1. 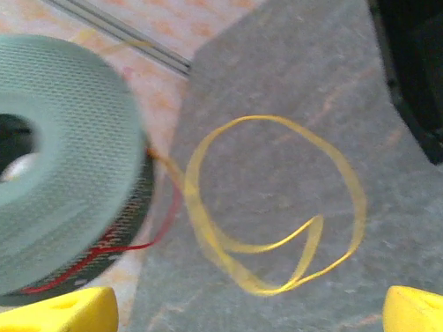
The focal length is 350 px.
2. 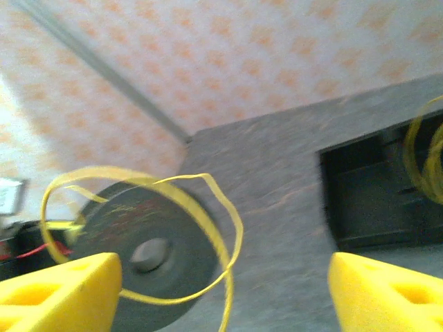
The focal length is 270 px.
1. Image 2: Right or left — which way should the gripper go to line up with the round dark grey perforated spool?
left
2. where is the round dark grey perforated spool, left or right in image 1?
left
